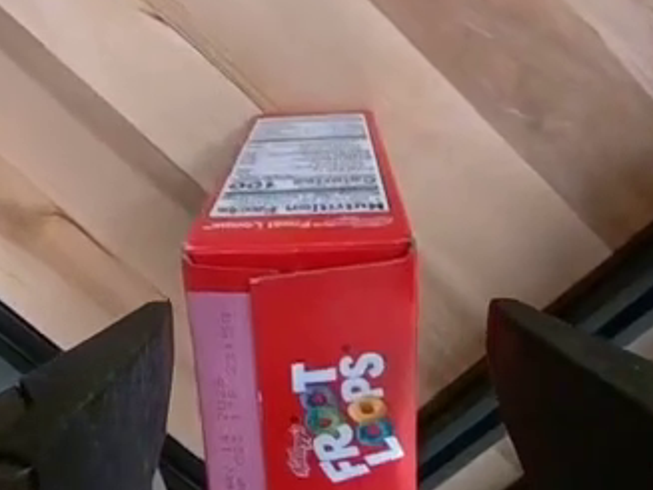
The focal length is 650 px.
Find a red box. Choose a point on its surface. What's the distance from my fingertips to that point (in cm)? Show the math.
Where the fingertips would meet: at (340, 326), depth ~ 10.9 cm
Red box: at (300, 273), depth ~ 12.1 cm
Forward = object depth - fingertip depth = 12.1 - 10.9 = 1.2 cm
Right of the fingertips ~ -0.6 cm
Down from the fingertips ~ -0.8 cm
Distance = sqrt(forward**2 + right**2 + down**2) = sqrt(1.2**2 + (-0.6)**2 + (-0.8)**2) = 1.6 cm
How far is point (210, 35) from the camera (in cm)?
22.5
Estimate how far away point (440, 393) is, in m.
0.27
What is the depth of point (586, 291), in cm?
24.2
